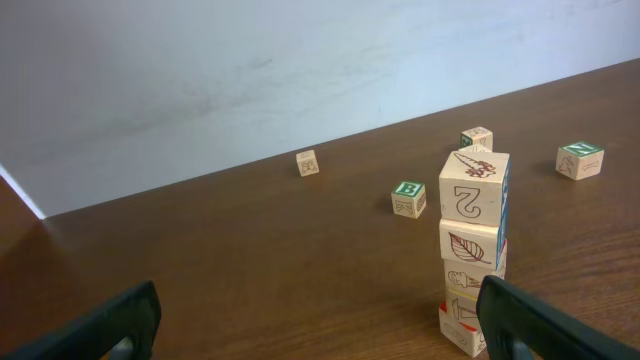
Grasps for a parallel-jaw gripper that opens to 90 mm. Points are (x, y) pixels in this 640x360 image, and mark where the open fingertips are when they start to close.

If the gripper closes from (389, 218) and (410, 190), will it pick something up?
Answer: Yes

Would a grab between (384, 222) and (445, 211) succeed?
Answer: No

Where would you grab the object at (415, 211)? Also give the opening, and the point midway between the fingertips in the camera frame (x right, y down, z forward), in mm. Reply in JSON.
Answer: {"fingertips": [[390, 201], [431, 209]], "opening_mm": 53, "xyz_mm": [107, 29, 390]}

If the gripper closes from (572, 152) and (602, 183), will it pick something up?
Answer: Yes

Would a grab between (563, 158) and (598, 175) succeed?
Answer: Yes

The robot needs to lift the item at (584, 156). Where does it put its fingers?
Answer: [[546, 160], [612, 172]]

